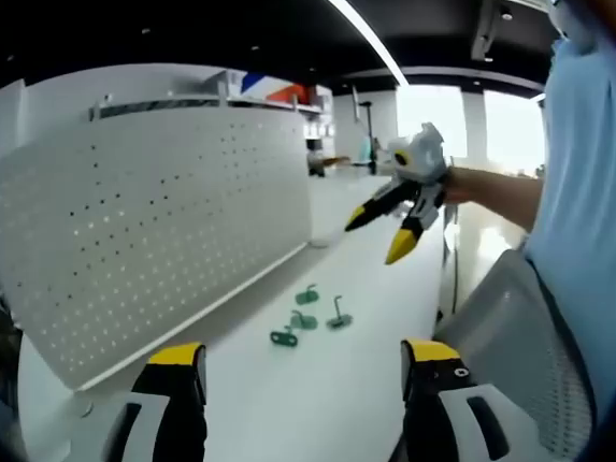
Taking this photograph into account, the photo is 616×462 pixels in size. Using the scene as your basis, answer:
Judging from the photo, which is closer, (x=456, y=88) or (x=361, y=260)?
(x=361, y=260)

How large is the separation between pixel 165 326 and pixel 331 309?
30.0 cm

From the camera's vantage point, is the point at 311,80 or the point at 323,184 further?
the point at 311,80

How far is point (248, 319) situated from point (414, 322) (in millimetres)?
287

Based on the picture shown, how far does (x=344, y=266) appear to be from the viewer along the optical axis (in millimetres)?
529

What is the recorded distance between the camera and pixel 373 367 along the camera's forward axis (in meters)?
0.261

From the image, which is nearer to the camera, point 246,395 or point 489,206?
point 246,395

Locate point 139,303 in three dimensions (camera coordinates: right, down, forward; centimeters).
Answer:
(-26.5, 11.2, 27.4)

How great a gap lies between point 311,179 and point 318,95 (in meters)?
3.508

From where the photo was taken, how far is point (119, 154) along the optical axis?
225mm

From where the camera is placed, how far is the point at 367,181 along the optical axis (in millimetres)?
1692

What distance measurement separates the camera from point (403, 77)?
12.459ft

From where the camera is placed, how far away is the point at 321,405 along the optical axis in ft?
0.703

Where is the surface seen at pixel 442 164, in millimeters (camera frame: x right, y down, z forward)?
(187, -93, 269)

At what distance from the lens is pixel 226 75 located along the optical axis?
2264 mm

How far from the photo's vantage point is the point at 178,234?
33.2 cm

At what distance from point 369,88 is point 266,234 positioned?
5.743 m

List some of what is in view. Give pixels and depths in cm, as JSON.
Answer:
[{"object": "white perforated mounting plate", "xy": [146, 222], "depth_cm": 28.0}, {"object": "white table", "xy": [308, 406], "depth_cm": 21.4}]
